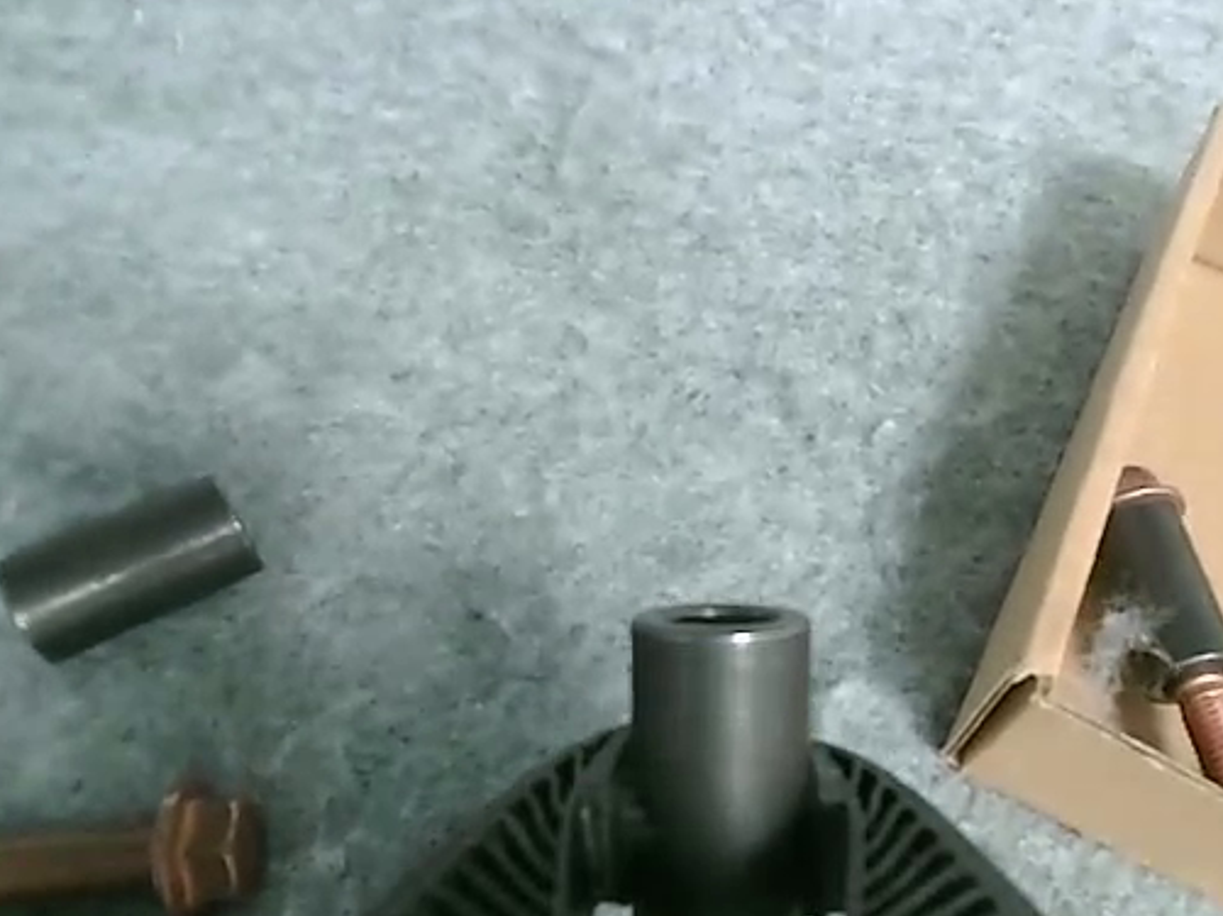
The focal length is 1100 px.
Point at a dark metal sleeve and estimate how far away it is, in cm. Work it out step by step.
Position in the image: (123, 567)
Edge pixels: (103, 516), (149, 619)
Span in the image = sqrt((149 - 103)**2 + (619 - 516)**2) = 113 px
Real span ~ 1.7 cm
Distance from the camera = focal length * real span / span in the image = 1100 * 1.7 / 113 = 16.5 cm
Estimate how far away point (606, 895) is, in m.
0.11
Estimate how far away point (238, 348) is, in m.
0.20
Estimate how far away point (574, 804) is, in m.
0.11
